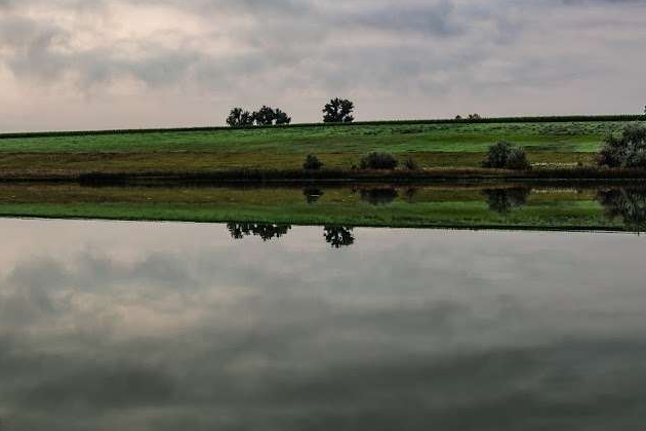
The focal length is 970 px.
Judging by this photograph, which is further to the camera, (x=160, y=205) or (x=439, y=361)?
(x=160, y=205)

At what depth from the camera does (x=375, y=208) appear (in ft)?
143

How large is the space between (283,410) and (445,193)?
166 ft

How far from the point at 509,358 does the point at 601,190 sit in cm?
5229

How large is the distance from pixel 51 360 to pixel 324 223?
76.9 feet

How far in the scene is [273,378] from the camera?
11267 millimetres

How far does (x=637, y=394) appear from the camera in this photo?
10854 mm

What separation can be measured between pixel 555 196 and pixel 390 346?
1724 inches

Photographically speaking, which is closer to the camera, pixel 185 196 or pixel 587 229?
pixel 587 229

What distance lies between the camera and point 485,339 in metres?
13.4

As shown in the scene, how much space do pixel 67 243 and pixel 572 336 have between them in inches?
710

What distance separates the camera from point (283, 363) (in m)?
12.0

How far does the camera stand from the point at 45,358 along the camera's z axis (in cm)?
1232

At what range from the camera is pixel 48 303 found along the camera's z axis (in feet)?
55.5

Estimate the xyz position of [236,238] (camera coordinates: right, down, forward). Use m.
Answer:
(-2.65, 0.71, 29.58)

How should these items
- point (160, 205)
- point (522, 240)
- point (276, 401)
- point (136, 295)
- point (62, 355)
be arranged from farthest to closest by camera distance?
point (160, 205) → point (522, 240) → point (136, 295) → point (62, 355) → point (276, 401)

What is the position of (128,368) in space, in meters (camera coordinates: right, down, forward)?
(-2.35, 1.86, 11.69)

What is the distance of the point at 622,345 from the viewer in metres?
13.4

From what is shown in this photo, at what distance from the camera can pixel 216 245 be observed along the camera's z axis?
27.3 meters

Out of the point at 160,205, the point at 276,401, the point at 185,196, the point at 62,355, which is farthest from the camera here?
the point at 185,196

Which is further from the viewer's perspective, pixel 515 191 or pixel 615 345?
pixel 515 191

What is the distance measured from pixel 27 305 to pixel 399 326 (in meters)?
6.69

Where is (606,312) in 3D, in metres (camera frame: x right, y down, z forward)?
(4.48, 1.53, 15.91)
